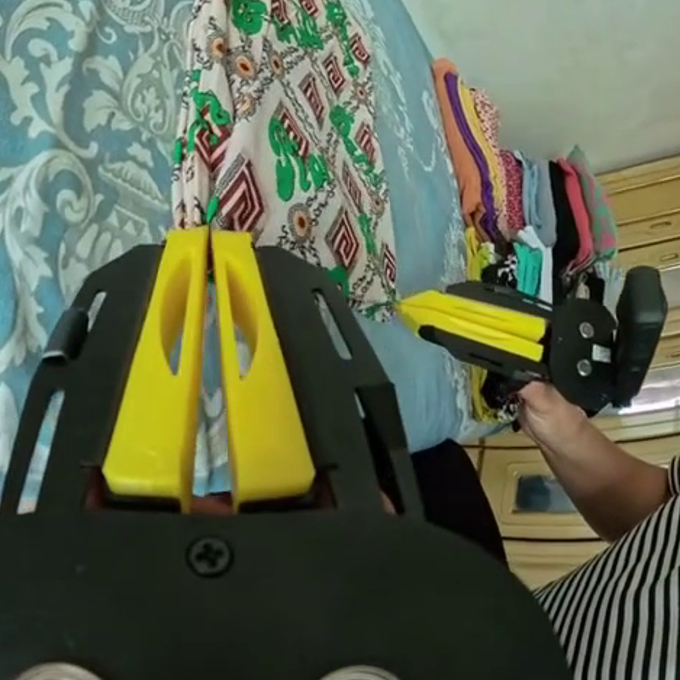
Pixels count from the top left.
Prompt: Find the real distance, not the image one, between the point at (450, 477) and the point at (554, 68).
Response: Around 1.642 m.

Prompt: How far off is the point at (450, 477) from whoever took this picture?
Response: 0.812 m.

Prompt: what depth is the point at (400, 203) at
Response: Depth: 0.710 m.

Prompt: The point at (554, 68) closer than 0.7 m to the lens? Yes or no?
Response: No

